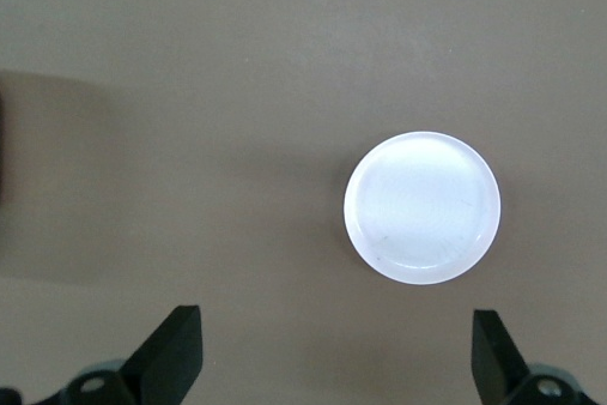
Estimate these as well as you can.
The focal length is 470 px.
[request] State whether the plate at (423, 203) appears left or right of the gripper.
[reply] right
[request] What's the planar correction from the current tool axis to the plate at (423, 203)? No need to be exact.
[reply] Go 3 inches right and 2 inches down.
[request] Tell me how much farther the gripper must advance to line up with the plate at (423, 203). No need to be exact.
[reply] The plate at (423, 203) is 16 inches ahead.
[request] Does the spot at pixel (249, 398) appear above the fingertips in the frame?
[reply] No.
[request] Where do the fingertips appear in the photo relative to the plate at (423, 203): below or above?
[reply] The fingertips appear below the plate at (423, 203) in the photo.
